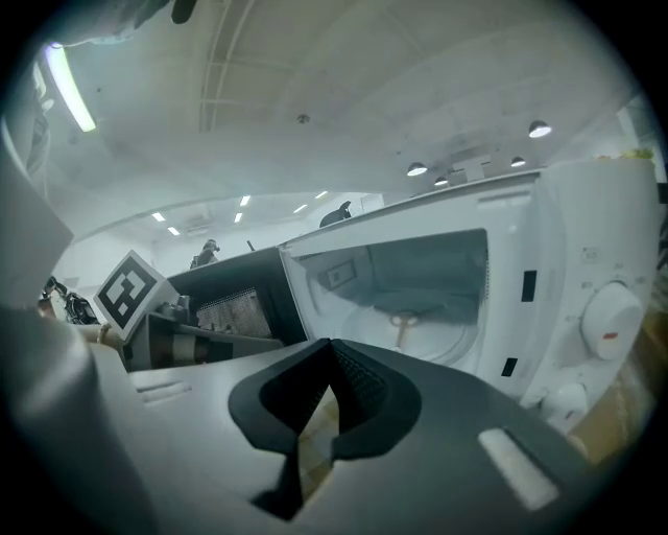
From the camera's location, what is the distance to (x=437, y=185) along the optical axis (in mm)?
4107

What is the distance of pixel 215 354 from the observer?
3.83 inches

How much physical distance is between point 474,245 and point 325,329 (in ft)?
1.154

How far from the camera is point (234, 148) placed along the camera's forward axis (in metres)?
1.982

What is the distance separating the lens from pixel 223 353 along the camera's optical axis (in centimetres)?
10.0

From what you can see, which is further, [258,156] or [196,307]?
[258,156]

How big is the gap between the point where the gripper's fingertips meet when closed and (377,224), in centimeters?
10.6

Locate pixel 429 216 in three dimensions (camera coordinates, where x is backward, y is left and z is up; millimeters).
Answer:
(-104, -73, 35)

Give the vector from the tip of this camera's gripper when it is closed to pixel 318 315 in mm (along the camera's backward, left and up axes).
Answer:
(-221, 19, -57)

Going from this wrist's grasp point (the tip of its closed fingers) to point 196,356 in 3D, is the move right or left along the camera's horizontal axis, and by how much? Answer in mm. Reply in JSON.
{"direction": "left", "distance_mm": 99}

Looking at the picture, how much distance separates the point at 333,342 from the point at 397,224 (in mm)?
105

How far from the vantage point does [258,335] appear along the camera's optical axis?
277 mm

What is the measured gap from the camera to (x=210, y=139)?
171.1 cm

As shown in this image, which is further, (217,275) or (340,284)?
(340,284)

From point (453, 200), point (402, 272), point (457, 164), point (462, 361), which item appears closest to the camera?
point (453, 200)

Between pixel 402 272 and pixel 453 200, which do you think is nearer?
pixel 453 200

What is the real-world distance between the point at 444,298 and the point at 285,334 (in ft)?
1.149

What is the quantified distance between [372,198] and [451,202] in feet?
17.111

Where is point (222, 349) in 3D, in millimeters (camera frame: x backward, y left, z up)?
(-101, 85, -67)

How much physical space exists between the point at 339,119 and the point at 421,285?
118.32 inches

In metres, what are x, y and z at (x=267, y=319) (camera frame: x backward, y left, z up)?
(-0.281, 0.121, -0.106)

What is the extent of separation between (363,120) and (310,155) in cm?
116.3

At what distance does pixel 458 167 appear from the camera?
352.5cm

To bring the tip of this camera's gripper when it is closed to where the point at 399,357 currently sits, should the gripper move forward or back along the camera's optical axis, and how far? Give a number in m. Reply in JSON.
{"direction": "back", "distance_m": 0.034}

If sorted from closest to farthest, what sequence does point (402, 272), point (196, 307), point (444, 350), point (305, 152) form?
point (444, 350), point (196, 307), point (402, 272), point (305, 152)

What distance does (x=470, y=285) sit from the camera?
0.275 meters

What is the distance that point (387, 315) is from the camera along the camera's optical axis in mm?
323
